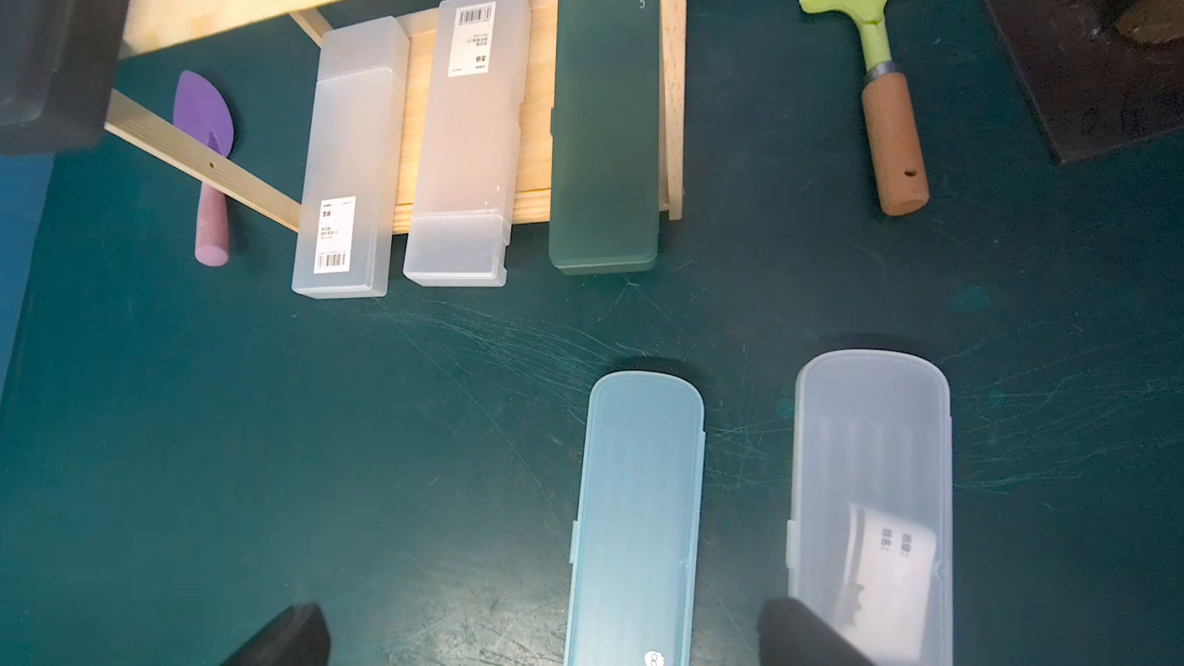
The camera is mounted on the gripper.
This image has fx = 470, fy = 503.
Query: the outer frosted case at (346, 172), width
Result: 7.6 centimeters
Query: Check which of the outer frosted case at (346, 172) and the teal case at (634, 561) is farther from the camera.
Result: The outer frosted case
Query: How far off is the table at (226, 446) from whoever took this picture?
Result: 41.7 centimeters
